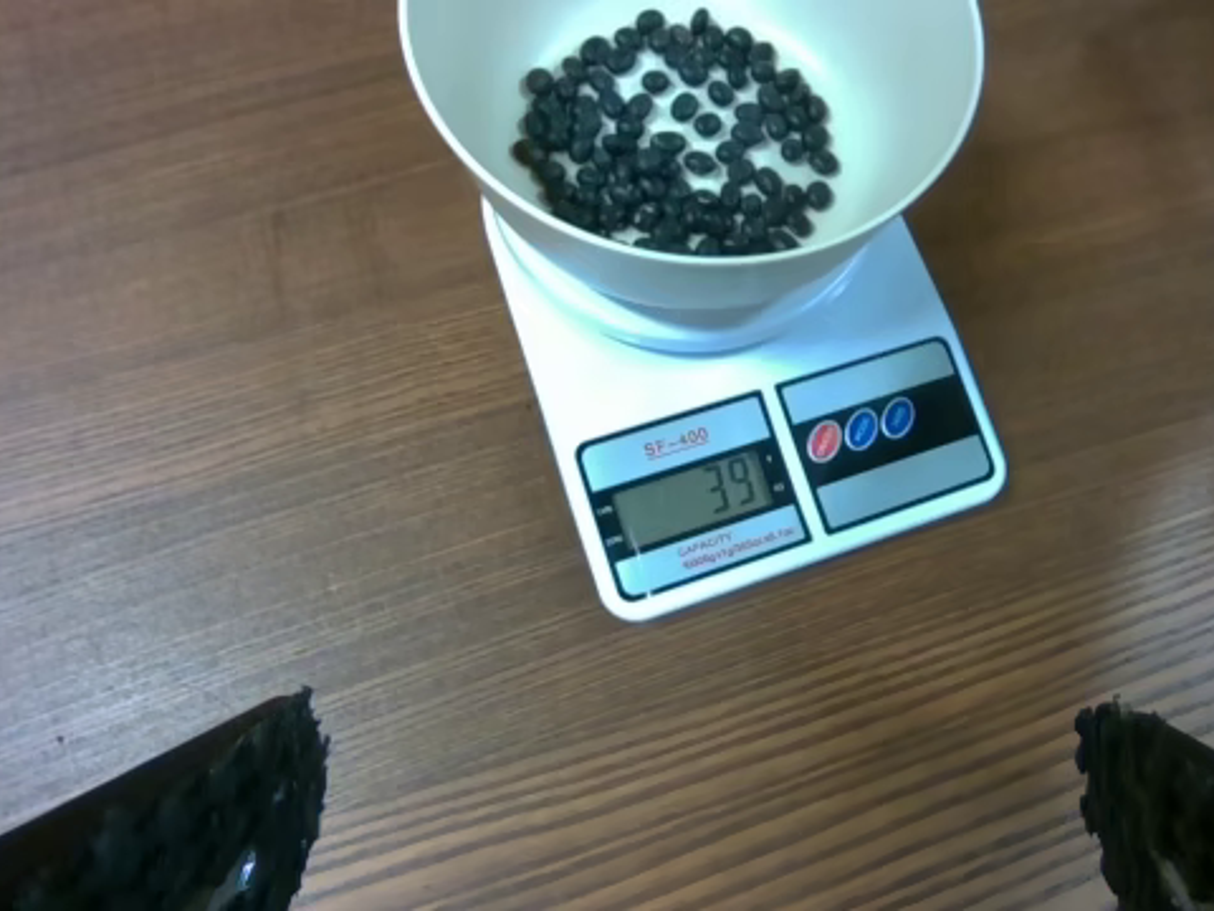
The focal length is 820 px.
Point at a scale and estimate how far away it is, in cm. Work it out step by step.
Position in the image: (775, 433)
Edges: (546, 419), (935, 290)
Apparent span = √((935 − 546)² + (419 − 290)²) = 410 px
Real span ≈ 15.0 cm
Depth = focal length × real span / apparent span = 820 × 15.0 / 410 = 30.0 cm
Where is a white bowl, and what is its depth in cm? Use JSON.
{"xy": [886, 54], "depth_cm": 27.7}
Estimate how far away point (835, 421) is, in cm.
29.0
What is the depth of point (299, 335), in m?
0.301
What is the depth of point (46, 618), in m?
0.265
